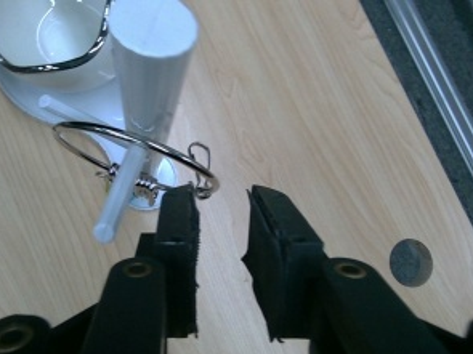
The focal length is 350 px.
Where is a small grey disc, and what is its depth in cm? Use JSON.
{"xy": [411, 261], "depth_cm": 35.8}
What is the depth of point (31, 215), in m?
0.313
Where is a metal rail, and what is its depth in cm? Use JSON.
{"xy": [462, 136], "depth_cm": 104.5}
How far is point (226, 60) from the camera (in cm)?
35.5
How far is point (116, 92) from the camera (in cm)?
32.7
